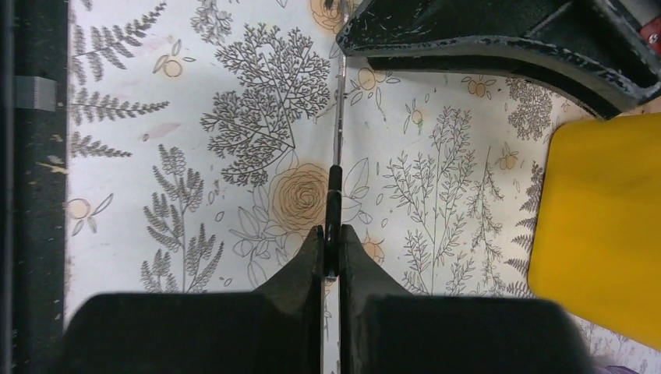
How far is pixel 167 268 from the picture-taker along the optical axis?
0.525 feet

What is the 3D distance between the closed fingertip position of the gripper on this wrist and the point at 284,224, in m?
0.042

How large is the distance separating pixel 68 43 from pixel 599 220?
0.317 meters

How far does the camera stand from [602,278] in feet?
0.737

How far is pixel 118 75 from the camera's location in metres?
0.144

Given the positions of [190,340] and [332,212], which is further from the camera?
[332,212]

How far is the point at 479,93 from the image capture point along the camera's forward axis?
0.767 ft

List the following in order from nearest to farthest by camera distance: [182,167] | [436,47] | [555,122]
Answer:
1. [436,47]
2. [182,167]
3. [555,122]

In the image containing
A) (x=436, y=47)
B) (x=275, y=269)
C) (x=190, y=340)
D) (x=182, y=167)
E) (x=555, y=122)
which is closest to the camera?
(x=190, y=340)

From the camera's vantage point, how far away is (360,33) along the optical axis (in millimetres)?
153

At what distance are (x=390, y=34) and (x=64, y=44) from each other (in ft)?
0.443

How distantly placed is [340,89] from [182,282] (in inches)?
5.10

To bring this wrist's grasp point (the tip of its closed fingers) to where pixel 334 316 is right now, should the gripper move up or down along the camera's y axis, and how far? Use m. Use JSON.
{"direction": "down", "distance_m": 0.022}

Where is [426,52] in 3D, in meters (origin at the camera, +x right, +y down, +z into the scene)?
(0.038, -0.057, 0.139)

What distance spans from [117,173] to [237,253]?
0.217 feet

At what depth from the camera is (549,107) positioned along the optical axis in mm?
268

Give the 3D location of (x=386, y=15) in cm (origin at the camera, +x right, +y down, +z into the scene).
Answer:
(2.3, -7.6, 14.6)

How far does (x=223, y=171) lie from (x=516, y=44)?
134mm

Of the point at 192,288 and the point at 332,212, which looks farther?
the point at 192,288

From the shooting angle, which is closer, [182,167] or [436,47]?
[436,47]

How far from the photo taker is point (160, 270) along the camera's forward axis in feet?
0.520

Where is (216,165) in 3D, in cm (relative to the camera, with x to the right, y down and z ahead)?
(-5.7, -1.2, 16.5)

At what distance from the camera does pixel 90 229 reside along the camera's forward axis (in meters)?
0.145

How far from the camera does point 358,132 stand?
7.72 inches

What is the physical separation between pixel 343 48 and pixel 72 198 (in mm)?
137

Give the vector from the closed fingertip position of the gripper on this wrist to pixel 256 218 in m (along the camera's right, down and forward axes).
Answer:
(-0.040, -0.004, 0.026)

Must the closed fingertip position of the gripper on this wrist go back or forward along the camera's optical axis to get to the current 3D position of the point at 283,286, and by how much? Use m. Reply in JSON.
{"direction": "back", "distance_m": 0.068}
